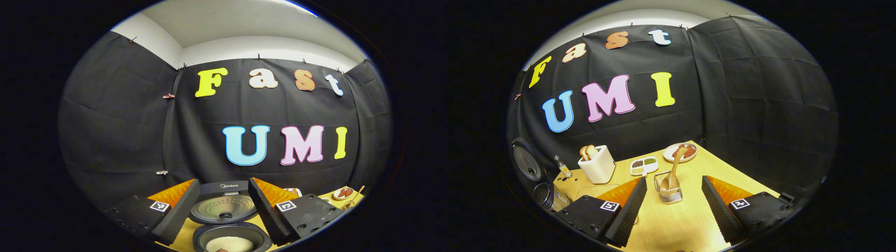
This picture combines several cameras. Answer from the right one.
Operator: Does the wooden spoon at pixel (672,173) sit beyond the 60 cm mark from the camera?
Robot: No.
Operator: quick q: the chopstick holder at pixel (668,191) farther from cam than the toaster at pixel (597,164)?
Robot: No.
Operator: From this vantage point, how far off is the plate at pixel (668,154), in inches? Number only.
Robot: 26.6
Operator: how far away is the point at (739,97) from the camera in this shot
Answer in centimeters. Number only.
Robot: 73.9
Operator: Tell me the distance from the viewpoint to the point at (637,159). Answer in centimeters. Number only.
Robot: 69.1
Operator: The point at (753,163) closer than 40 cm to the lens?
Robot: No.
